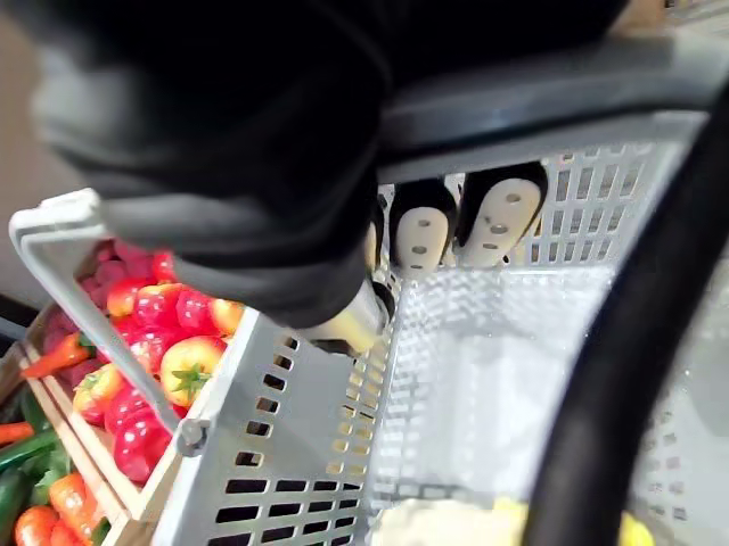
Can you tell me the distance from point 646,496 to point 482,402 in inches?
4.71

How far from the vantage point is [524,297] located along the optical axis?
0.33 meters

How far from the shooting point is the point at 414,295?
0.37m

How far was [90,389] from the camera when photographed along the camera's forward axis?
47.9 centimetres

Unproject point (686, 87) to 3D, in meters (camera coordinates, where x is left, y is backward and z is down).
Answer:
(-0.057, -0.058, -0.035)

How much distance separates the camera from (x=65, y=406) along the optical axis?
511 mm

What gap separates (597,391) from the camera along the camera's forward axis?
48 mm

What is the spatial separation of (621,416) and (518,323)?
298 mm

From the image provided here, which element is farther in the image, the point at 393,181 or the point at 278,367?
the point at 278,367

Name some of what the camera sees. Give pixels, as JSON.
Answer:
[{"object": "handle", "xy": [111, 339]}]

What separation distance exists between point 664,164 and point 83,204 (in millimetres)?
304

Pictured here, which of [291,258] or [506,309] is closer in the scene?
[291,258]

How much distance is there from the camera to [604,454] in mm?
46

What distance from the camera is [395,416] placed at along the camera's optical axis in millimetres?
322

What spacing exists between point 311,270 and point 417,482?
28.6 centimetres

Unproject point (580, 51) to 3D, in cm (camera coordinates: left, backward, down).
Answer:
(-3.9, -5.8, -4.0)

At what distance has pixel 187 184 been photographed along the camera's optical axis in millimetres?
50

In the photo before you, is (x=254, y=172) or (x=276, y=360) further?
(x=276, y=360)
